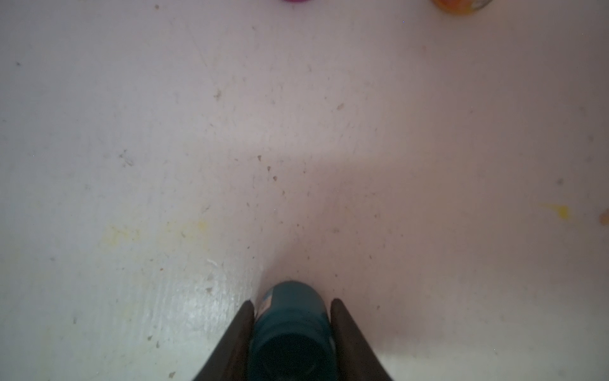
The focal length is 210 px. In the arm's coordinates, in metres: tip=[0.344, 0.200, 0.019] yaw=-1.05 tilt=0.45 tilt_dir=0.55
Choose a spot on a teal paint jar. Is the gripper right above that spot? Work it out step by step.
Teal paint jar: pixel (290, 306)
Spot straight below the gripper: (295, 311)
Error right in the picture ~ -0.002 m
Error up in the picture ~ 0.010 m
Picture right, in the arm's axes = (cos(yaw), sin(yaw)) = (cos(-1.05), sin(-1.05)) = (0.498, -0.867)
Picture up, in the arm's axes = (-sin(yaw), cos(yaw)) = (0.867, 0.498)
Move = error right * picture right + error up * picture up = -0.002 * (0.498, -0.867) + 0.010 * (0.867, 0.498) = (0.008, 0.007) m
Target = tip + move = (0.344, 0.200) + (0.008, 0.007) = (0.352, 0.207) m
Length of the move = sqrt(0.008**2 + 0.007**2) = 0.011 m
Lined up (within 0.02 m)? 0.011 < 0.02, so yes
